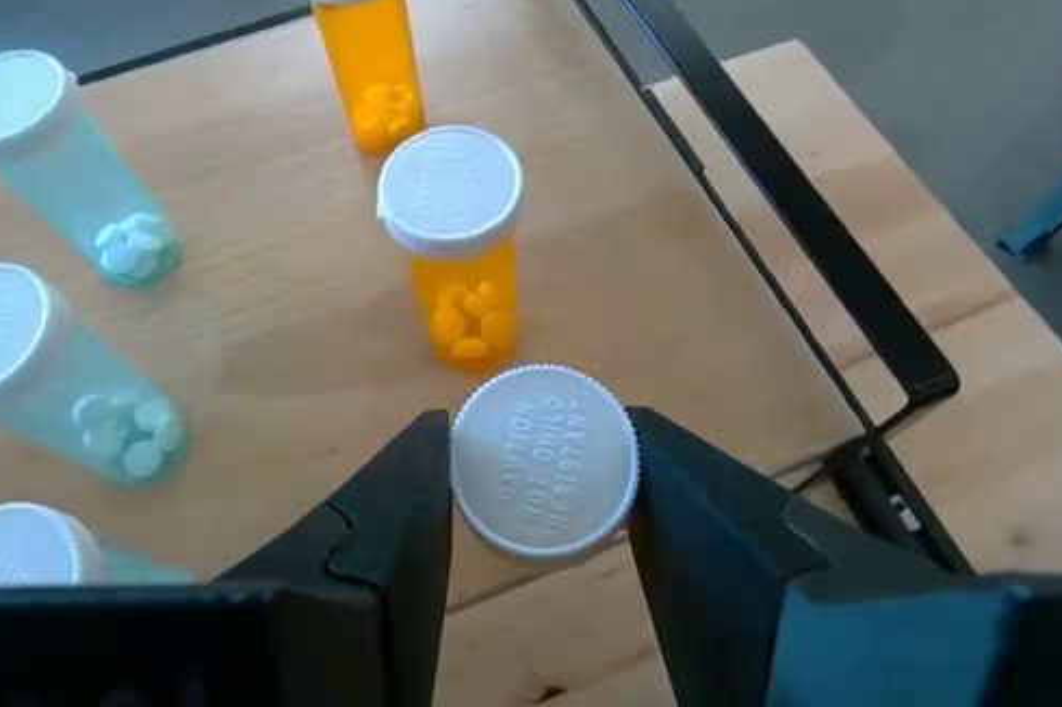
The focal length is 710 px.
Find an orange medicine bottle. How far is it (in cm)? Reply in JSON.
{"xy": [451, 172], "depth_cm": 13.2}
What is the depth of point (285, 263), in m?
0.198
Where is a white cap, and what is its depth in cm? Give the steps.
Location: (542, 443)
Edges: (545, 367), (545, 558)
Size in the image = 558 − 367 = 191 px
Physical size ≈ 2.6 cm
Depth = focal length × physical size / size in the image = 710 × 2.6 / 191 = 9.7 cm
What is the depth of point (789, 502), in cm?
7.5
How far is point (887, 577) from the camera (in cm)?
6.0
